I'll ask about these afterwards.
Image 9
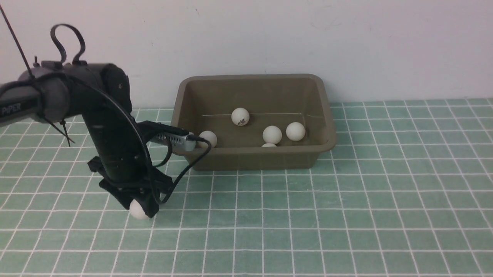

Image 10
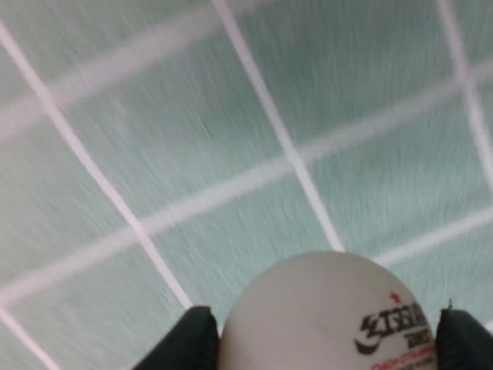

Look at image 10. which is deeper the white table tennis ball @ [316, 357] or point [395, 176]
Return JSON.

{"value": "point [395, 176]"}

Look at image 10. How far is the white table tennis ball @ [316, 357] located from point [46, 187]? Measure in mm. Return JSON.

{"value_mm": 95}

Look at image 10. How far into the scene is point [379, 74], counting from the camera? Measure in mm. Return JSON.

{"value_mm": 148}

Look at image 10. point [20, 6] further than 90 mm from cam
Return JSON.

{"value": true}

